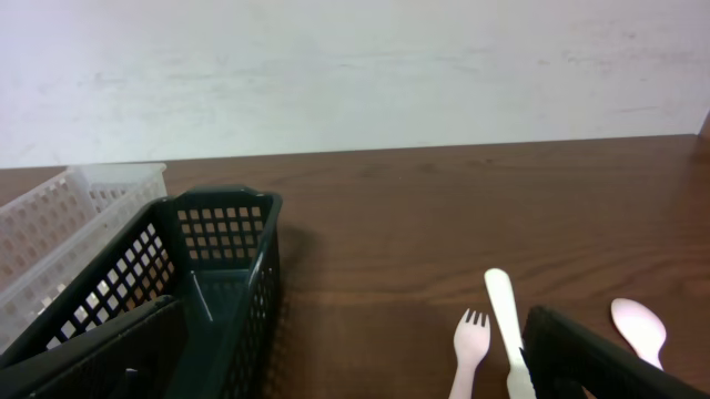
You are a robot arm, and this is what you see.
(1) Is the claim 'the black tray at (193, 251) is not on the right side of the photo' correct? Format: JSON
Solution: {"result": "yes"}
(2) Nudging the black tray at (193, 251) so it sits nearer the image's vertical centre line means moving it which way, left or right? Format: JSON
Solution: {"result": "right"}
